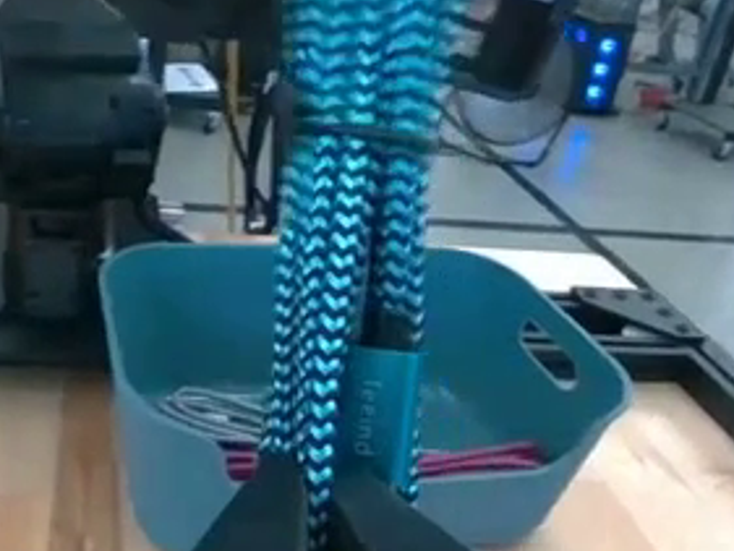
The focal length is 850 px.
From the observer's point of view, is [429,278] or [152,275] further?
[429,278]

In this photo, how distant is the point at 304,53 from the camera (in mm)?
98

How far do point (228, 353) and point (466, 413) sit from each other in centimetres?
12.3

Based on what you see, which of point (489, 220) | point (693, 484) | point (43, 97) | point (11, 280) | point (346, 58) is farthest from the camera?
point (489, 220)

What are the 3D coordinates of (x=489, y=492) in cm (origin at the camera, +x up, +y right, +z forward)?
(-8.4, 4.6, 33.1)

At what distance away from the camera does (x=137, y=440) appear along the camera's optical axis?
293 mm

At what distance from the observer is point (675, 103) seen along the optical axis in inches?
208.83

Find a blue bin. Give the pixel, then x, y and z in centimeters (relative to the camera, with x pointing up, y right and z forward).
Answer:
(186, 335), at (-2.9, -8.7, 40.1)

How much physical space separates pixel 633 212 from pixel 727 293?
0.689m

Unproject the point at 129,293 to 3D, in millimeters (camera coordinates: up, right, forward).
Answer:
(-8, -107, 369)

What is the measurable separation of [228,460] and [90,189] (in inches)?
7.02

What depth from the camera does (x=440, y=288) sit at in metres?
0.443

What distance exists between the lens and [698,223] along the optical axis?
151.22 inches

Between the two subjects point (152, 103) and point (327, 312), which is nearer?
point (327, 312)

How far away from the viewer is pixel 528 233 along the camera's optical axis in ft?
11.171

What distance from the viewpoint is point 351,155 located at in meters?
0.099

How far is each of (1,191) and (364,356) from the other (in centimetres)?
33.5

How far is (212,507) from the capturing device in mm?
290
